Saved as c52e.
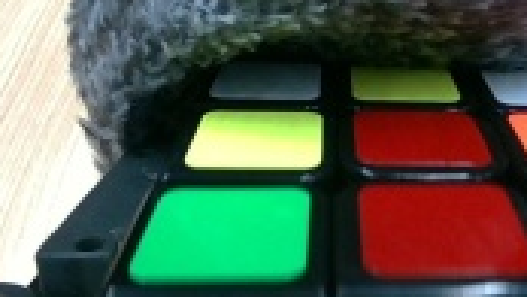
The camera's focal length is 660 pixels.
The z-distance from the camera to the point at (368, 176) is 7.7cm.
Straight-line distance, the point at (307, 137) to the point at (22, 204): 18.6cm.
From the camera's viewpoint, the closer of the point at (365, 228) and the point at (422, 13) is the point at (365, 228).
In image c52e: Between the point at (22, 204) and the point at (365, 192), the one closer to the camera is the point at (365, 192).
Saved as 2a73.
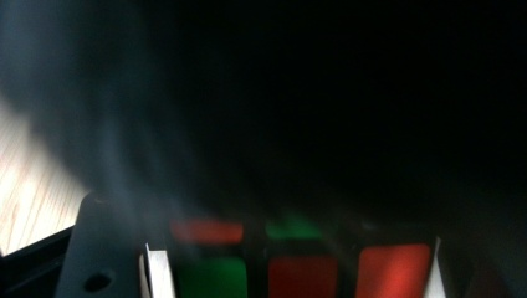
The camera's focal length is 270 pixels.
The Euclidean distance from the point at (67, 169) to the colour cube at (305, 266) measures 22.2cm.
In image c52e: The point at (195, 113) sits 9.2cm from the camera.
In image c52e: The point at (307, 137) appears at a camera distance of 8.5cm.
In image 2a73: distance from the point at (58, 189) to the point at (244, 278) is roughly 21.1cm
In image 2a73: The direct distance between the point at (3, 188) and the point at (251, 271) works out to 25.9cm.
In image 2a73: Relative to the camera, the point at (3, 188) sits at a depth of 21.6cm.
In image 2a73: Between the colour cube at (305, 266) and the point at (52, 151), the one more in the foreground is the colour cube at (305, 266).
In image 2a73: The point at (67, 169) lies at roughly 21.0cm from the camera.
